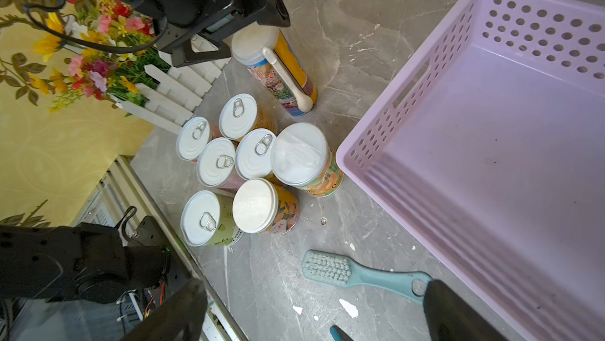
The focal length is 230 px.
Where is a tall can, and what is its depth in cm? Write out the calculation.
Location: (260, 47)
Edges: (261, 82), (292, 52)
Apparent size = sqrt((292 - 261)**2 + (82 - 52)**2) = 43 px
Real size ~ 5.6 cm
Depth = focal length * real size / apparent size = 230 * 5.6 / 43 = 30.0 cm
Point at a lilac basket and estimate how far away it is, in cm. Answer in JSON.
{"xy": [492, 147], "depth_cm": 28.3}
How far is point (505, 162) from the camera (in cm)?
27.3
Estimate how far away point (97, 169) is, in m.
0.553
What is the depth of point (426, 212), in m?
0.290
